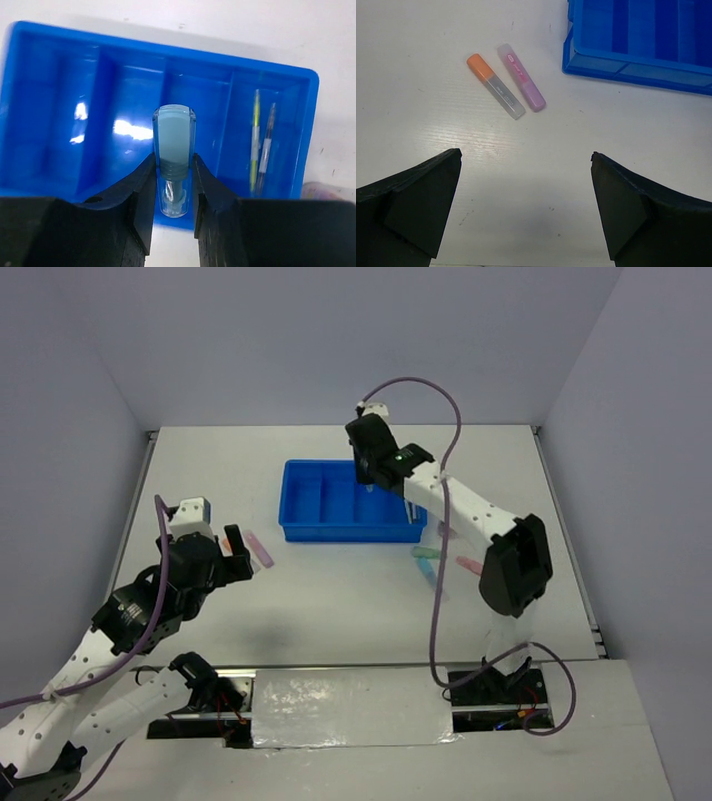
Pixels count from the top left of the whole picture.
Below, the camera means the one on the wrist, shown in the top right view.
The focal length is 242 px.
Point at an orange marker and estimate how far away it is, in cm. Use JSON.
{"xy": [495, 86], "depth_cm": 36.5}
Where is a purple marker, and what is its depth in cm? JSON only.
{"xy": [521, 77], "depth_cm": 37.2}
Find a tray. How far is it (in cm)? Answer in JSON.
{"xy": [632, 70], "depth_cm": 36.8}
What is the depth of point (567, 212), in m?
0.367
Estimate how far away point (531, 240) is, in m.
0.354
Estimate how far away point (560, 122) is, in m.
0.386
